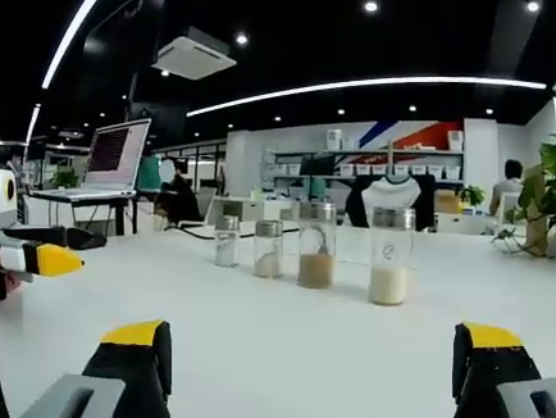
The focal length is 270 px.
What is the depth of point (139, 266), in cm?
39.7
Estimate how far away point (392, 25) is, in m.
2.60
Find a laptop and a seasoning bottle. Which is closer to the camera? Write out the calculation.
Laptop: pixel (117, 146), depth ~ 73.7 cm
Seasoning bottle: pixel (393, 225), depth ~ 31.0 cm
Compare the depths: 31.0 < 73.7
Answer: seasoning bottle
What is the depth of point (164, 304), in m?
0.27
